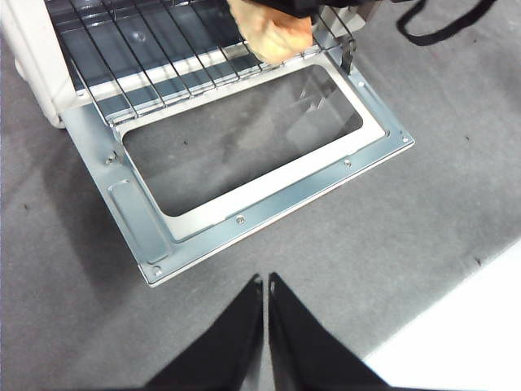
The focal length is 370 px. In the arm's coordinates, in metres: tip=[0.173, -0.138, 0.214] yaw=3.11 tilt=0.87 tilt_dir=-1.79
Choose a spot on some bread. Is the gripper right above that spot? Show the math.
Bread: pixel (273, 32)
Where the gripper would land: (218, 339)
Error right in the image ~ 0.020 m
Error up in the image ~ 0.212 m
Image right, in the arm's axes = (cos(yaw), sin(yaw)) = (cos(3.11), sin(3.11)) = (-1.000, 0.032)
Image up, in the arm's axes = (-sin(yaw), cos(yaw)) = (-0.032, -1.000)
Move = error right * image right + error up * image up = 0.020 * (-1.000, 0.032) + 0.212 * (-0.032, -1.000) = (-0.027, -0.211) m
New position = tip + move = (0.173, -0.138) + (-0.027, -0.211) = (0.146, -0.349) m
Length of the move = sqrt((-0.027)**2 + (-0.211)**2) = 0.213 m
Lined up (within 0.02 m)? 0.213 >= 0.02, so no
